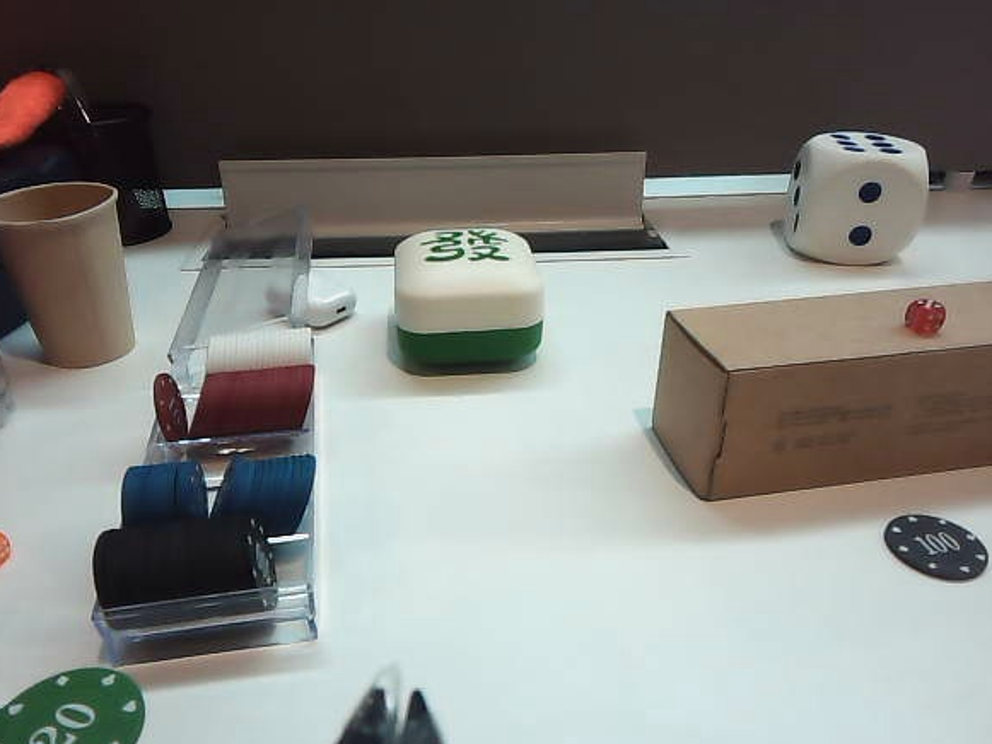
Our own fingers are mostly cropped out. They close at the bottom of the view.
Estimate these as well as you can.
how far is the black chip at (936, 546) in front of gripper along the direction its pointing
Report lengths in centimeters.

19.4

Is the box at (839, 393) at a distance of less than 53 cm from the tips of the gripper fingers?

Yes

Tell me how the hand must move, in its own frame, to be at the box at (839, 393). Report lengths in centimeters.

16.7 right, 7.6 down and 23.4 forward

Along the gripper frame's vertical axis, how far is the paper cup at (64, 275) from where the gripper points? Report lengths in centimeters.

6.5 down

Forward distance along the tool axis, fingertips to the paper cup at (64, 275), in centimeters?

35.0

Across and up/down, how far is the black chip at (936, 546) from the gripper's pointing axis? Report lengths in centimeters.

20.2 right and 12.7 down

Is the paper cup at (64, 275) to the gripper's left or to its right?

left

